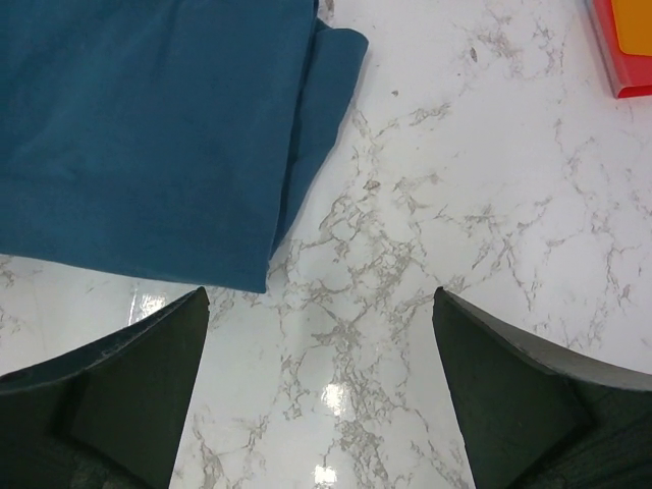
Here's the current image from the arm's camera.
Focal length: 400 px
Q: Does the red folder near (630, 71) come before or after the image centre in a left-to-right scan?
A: after
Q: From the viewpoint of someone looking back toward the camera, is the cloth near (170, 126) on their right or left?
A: right
